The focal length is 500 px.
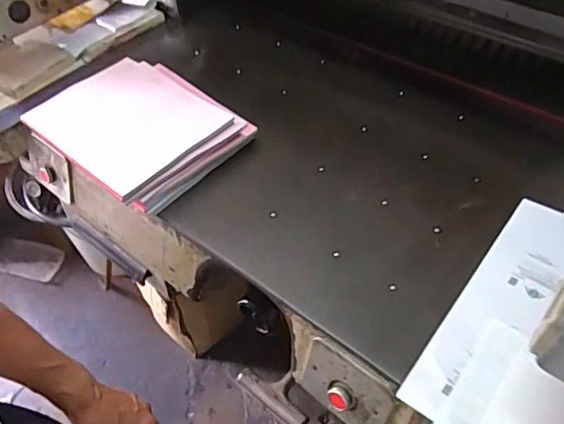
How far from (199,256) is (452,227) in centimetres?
35.7

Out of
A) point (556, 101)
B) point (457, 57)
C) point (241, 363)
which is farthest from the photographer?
point (241, 363)

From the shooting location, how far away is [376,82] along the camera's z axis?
926 millimetres

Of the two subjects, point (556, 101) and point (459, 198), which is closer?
point (459, 198)

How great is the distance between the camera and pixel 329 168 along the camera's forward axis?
782mm

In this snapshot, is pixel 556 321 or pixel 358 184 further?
pixel 358 184

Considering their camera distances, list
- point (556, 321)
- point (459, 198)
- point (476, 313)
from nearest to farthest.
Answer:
point (556, 321) < point (476, 313) < point (459, 198)

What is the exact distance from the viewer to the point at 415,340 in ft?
1.91

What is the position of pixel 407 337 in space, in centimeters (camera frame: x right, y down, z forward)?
(14.9, 14.8, 58.8)

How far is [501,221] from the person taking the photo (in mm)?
692

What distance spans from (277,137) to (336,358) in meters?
0.40

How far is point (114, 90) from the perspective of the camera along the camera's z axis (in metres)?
0.86

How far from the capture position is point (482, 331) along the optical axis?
23.00 inches

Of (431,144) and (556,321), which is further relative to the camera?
(431,144)

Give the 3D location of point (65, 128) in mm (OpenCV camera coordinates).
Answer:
(-359, -139, 827)

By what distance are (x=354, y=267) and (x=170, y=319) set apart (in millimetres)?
867

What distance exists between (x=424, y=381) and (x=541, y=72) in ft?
2.12

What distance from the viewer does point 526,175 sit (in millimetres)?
741

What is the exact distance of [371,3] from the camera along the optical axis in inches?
39.41

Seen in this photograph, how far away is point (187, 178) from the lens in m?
0.76

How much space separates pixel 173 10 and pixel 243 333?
918 mm

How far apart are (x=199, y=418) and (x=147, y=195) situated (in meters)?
0.93

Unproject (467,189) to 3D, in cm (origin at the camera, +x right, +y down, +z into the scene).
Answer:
(27.4, -3.3, 73.4)
